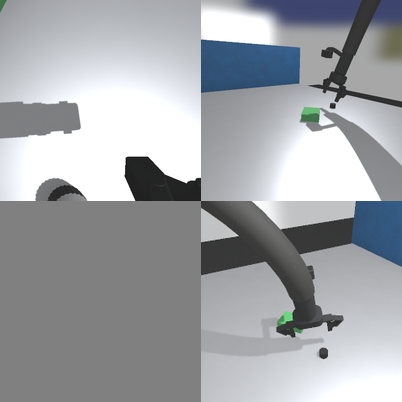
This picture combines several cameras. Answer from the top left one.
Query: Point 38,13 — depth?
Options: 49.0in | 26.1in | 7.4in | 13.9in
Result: 7.4in
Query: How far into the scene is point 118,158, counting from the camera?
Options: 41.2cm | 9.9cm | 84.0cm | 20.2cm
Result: 20.2cm
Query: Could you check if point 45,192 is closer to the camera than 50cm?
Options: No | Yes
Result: Yes
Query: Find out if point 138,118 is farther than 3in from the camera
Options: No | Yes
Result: Yes
